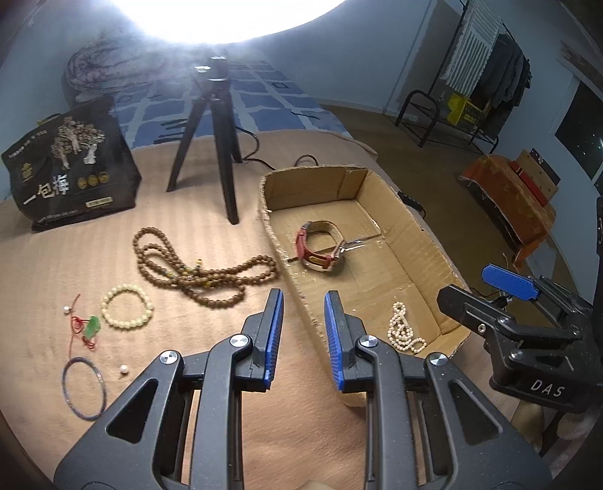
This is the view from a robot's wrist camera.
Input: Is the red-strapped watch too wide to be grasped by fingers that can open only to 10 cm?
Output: Nope
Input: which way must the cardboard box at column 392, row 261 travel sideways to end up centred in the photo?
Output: Left
